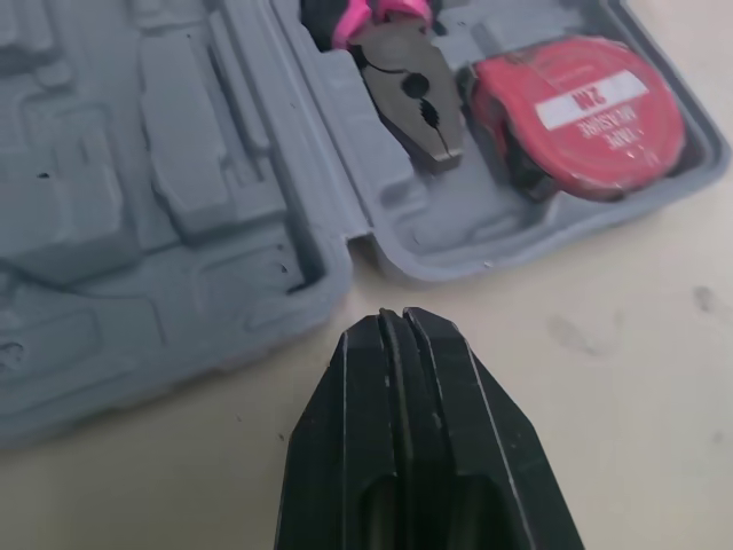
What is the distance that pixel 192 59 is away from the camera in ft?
0.448

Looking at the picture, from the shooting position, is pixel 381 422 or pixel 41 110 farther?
pixel 41 110

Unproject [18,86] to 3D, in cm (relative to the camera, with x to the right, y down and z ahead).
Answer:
(-10.4, -5.8, 13.4)

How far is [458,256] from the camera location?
0.417ft

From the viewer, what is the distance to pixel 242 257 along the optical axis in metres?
0.126

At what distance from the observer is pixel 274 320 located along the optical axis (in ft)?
0.376

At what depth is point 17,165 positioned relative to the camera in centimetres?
12.5

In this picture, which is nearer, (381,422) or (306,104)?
(381,422)

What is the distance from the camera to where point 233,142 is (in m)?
0.131

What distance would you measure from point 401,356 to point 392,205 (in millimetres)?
69

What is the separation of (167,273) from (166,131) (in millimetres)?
40

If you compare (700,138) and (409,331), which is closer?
(409,331)

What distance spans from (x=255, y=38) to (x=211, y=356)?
0.097 meters

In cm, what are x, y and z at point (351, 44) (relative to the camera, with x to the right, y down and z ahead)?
(-0.5, -7.7, 14.7)

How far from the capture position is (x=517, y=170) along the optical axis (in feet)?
0.449

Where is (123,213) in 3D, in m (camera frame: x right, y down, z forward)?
(-0.064, -0.017, 0.117)

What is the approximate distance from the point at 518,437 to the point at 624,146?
0.345ft

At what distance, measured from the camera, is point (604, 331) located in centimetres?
14.2

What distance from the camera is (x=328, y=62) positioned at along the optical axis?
141 millimetres

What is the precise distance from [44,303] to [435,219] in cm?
11.0

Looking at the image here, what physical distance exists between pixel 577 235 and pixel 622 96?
0.044 meters
